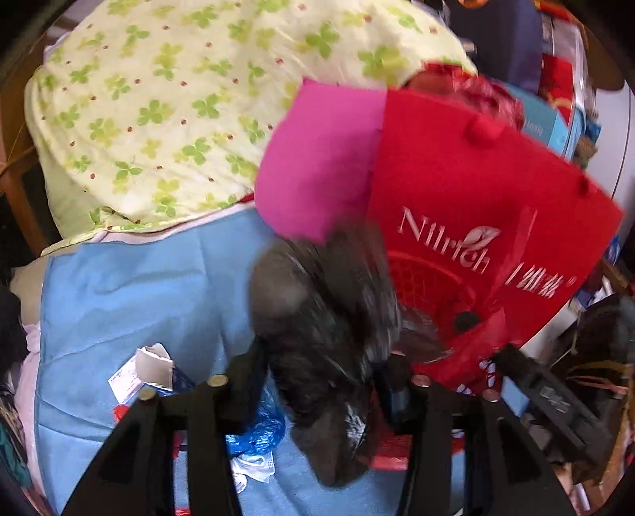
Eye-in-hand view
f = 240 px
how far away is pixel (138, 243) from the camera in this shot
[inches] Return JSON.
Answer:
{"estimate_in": 20.4}
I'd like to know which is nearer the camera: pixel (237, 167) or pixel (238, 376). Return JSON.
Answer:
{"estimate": "pixel (238, 376)"}
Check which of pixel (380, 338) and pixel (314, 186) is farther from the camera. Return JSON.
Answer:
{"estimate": "pixel (314, 186)"}
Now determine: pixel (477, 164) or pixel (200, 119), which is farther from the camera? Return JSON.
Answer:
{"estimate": "pixel (200, 119)"}
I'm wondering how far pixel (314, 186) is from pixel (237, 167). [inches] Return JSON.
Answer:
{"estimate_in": 17.9}
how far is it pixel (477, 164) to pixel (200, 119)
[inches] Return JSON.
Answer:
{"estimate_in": 31.8}
